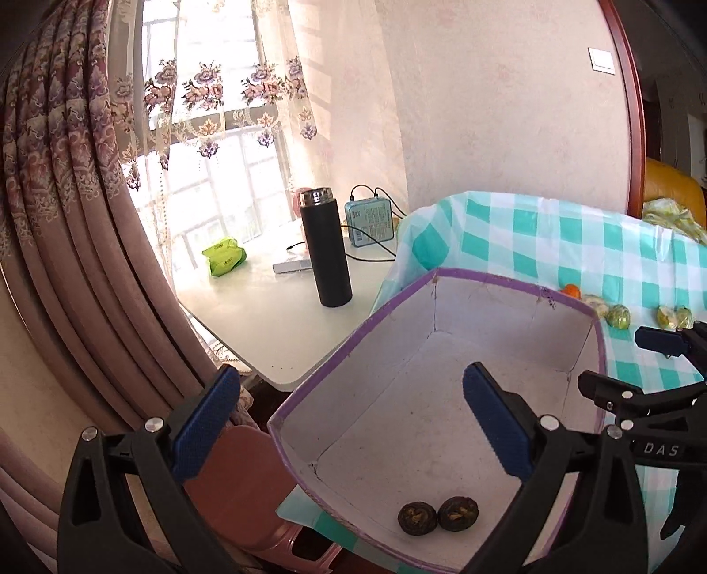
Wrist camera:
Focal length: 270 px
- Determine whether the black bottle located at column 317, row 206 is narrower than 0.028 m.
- No.
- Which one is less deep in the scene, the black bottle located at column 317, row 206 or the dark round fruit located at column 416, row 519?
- The dark round fruit.
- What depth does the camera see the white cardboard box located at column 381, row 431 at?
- 0.300 m.
